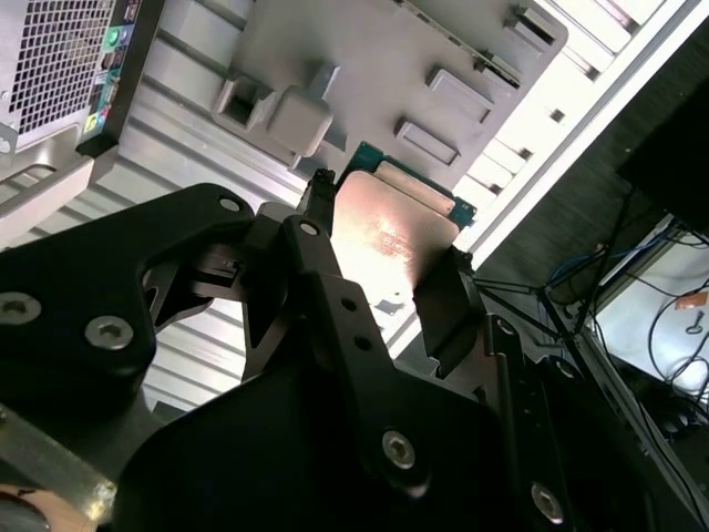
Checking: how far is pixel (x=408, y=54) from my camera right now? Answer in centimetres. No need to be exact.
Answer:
34 centimetres
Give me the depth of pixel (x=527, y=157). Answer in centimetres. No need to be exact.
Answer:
39 centimetres
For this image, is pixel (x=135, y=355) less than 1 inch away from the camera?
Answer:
No
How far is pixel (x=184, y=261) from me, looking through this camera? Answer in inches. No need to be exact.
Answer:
4 inches
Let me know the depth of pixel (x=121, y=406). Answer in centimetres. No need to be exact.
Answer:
6 centimetres
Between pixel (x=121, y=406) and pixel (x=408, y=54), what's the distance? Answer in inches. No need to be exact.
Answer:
14 inches
